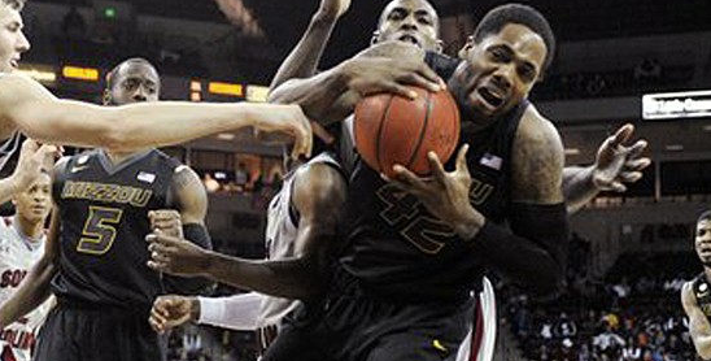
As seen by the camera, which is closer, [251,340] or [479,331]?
[479,331]

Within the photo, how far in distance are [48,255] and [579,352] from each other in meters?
18.0

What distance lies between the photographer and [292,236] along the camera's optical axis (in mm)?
5018

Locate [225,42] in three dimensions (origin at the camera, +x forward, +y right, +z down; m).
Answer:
(30.16, -3.27, -3.47)

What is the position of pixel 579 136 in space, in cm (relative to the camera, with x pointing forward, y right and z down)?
(2950, 542, -105)

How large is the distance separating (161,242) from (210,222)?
27.0 meters

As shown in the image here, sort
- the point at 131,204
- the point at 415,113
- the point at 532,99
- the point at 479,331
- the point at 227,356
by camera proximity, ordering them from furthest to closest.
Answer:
the point at 532,99, the point at 227,356, the point at 131,204, the point at 479,331, the point at 415,113

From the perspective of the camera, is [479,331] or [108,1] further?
[108,1]

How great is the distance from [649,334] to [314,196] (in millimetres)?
19562

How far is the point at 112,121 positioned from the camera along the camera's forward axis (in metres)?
3.66

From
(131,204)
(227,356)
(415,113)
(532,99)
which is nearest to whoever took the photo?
(415,113)

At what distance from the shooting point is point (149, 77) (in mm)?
6087

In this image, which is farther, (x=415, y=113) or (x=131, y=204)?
(x=131, y=204)

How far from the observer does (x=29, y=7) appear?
93.7 ft

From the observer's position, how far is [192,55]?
93.5 ft

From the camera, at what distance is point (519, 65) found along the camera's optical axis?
13.5 ft

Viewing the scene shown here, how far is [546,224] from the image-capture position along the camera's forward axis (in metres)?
4.12

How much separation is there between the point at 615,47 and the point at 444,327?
27.0 meters

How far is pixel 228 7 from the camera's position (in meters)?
31.3

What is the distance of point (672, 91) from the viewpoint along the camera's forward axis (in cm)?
2601

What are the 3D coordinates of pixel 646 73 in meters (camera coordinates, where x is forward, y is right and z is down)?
(27.88, 6.66, -2.45)

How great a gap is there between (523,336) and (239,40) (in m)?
10.6

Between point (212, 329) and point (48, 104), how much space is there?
21377 millimetres
